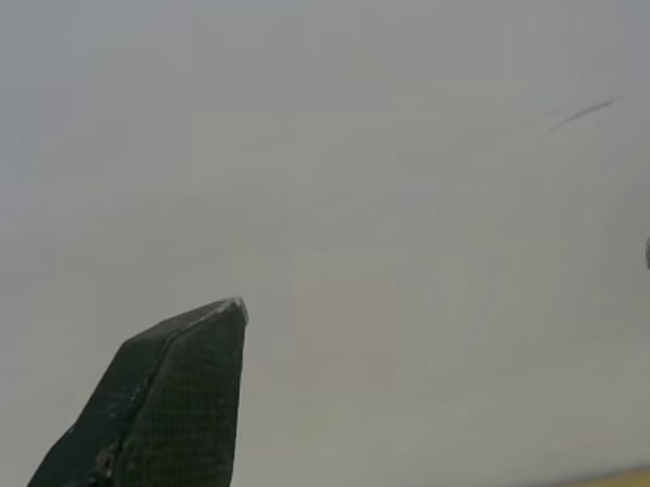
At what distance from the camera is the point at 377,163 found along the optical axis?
0.693 ft

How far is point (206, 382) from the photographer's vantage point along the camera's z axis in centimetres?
9.0

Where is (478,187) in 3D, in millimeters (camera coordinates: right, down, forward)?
(53, -19, 214)

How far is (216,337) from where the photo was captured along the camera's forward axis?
0.096 meters

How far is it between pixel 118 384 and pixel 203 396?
0.046 ft

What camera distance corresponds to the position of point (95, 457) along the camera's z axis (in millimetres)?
66

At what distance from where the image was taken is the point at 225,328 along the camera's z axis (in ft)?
0.332

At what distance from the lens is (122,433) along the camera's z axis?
68 millimetres

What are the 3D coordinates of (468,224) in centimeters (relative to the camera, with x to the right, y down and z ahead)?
(5.1, -0.7, 21.9)

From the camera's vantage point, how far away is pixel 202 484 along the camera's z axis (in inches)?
3.23

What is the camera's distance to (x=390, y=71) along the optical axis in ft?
0.654

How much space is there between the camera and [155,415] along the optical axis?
74 millimetres

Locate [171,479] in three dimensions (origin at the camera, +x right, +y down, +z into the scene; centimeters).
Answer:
(-1.8, 2.7, 7.4)
